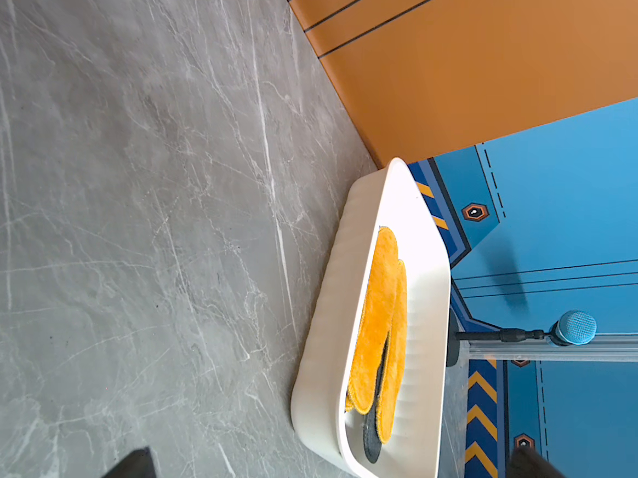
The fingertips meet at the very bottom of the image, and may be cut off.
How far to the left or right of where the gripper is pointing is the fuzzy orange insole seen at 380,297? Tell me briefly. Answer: About 0.055 m right, I think.
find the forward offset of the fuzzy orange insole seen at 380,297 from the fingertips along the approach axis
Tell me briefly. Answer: Roughly 0.311 m ahead of the tips.
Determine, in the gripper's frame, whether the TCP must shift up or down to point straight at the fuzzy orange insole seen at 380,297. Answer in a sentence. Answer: It's down in the gripper's frame.
